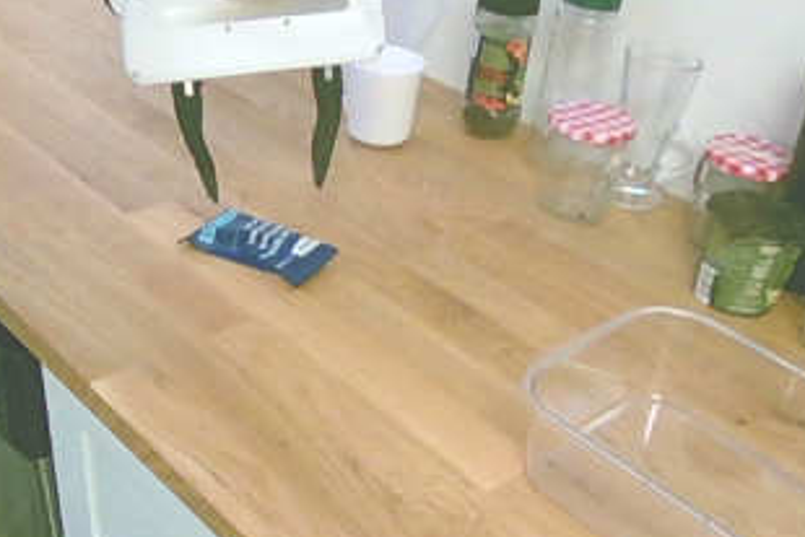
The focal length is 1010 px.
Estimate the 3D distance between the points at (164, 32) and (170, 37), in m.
0.005
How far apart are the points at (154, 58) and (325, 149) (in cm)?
15.0
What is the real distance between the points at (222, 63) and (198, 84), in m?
0.03
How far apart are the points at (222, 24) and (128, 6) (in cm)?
6.7
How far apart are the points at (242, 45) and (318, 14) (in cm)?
6.1
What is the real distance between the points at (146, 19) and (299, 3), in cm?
11.3
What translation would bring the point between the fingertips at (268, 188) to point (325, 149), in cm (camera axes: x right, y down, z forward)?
4.7, -2.9, -1.3
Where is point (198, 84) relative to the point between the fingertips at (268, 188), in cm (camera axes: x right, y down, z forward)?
-4.6, -6.5, -6.3
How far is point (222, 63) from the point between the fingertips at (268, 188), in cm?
11.0
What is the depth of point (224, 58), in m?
0.75
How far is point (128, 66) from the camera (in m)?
0.73
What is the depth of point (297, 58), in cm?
76.3
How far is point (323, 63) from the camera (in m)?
0.78
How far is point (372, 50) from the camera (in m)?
0.78
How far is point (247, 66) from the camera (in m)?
0.76
